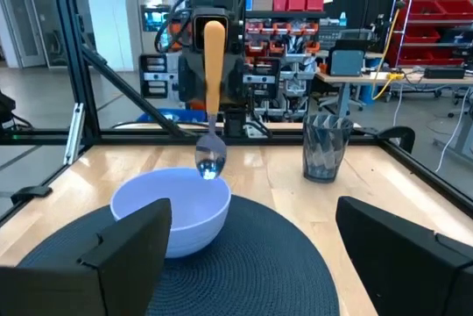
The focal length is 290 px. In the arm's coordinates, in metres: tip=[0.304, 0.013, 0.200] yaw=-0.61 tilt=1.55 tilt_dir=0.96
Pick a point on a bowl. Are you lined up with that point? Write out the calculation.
Bowl: at (198, 196)
Going straight down, the gripper lands: below the picture
Gap right in the picture ≈ -0.055 m
Gap up in the picture ≈ 0.276 m
Picture right, in the arm's axes = (cos(yaw), sin(yaw)) = (cos(-0.61), sin(-0.61)) = (0.820, -0.573)
Picture up, in the arm's axes = (-sin(yaw), cos(yaw)) = (0.573, 0.820)
Move = gap right × picture right + gap up × picture up = -0.055 × (0.820, -0.573) + 0.276 × (0.573, 0.820) = (0.113, 0.258) m
Target = tip + move = (0.304, 0.013) + (0.113, 0.258) = (0.417, 0.271) m
Distance to move = √(0.113² + 0.258²) = 0.282 m
Lined up (within 0.02 m)? 0.282 ≥ 0.02, so no
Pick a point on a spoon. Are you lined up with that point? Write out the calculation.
Spoon: at (211, 146)
Going straight down, the gripper lands: below the picture
Gap right in the picture ≈ -0.028 m
Gap up in the picture ≈ 0.225 m
Picture right, in the arm's axes = (cos(yaw), sin(yaw)) = (cos(-0.61), sin(-0.61)) = (0.820, -0.573)
Picture up, in the arm's axes = (-sin(yaw), cos(yaw)) = (0.573, 0.820)
Move = gap right × picture right + gap up × picture up = -0.028 × (0.820, -0.573) + 0.225 × (0.573, 0.820) = (0.106, 0.201) m
Target = tip + move = (0.304, 0.013) + (0.106, 0.201) = (0.410, 0.214) m
Distance to move = √(0.106² + 0.201²) = 0.227 m
Lined up (within 0.02 m)? 0.227 ≥ 0.02, so no
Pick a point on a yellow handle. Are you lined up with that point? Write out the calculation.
Yellow handle: at (215, 33)
Going straight down, the gripper lands: below the picture
Gap right in the picture ≈ -0.019 m
Gap up in the picture ≈ 0.197 m
Picture right, in the arm's axes = (cos(yaw), sin(yaw)) = (cos(-0.61), sin(-0.61)) = (0.820, -0.573)
Picture up, in the arm's axes = (-sin(yaw), cos(yaw)) = (0.573, 0.820)
Move = gap right × picture right + gap up × picture up = -0.019 × (0.820, -0.573) + 0.197 × (0.573, 0.820) = (0.097, 0.172) m
Target = tip + move = (0.304, 0.013) + (0.097, 0.172) = (0.401, 0.185) m
Distance to move = √(0.097² + 0.172²) = 0.197 m
Lined up (within 0.02 m)? 0.197 ≥ 0.02, so no
